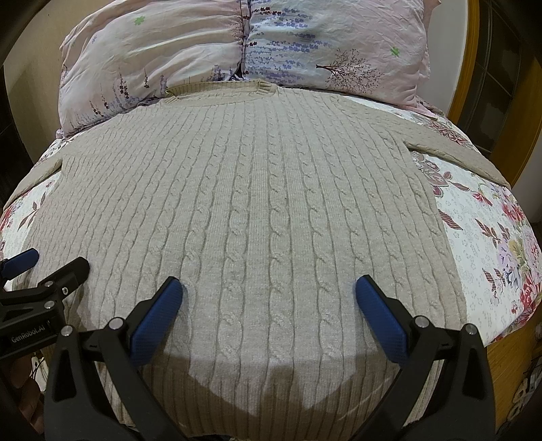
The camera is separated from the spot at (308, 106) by 28.6 cm.
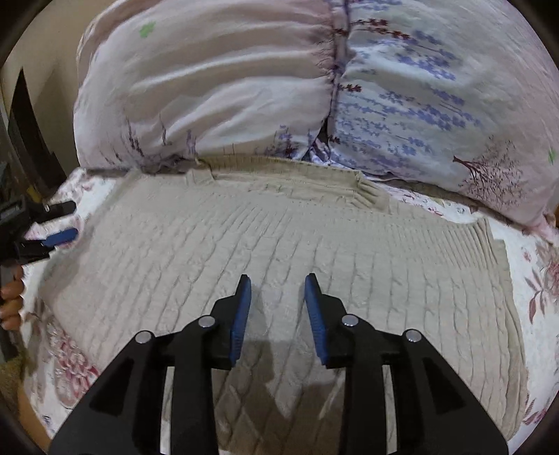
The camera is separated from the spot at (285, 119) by 19.8 cm.
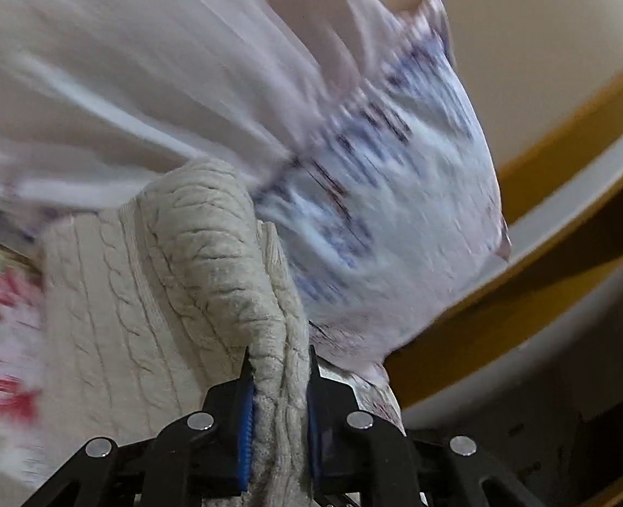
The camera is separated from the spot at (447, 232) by 39.5 cm.
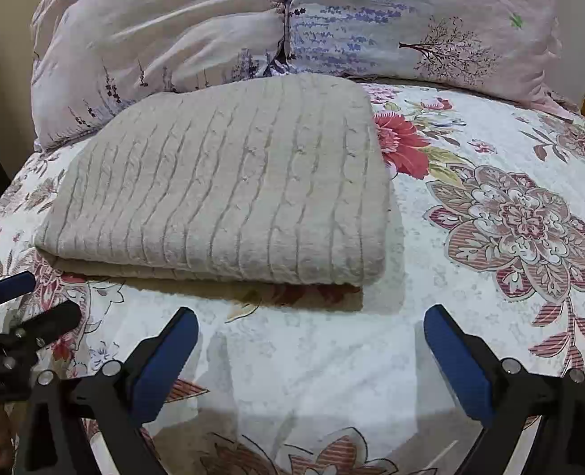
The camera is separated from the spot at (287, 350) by 11.3 cm.
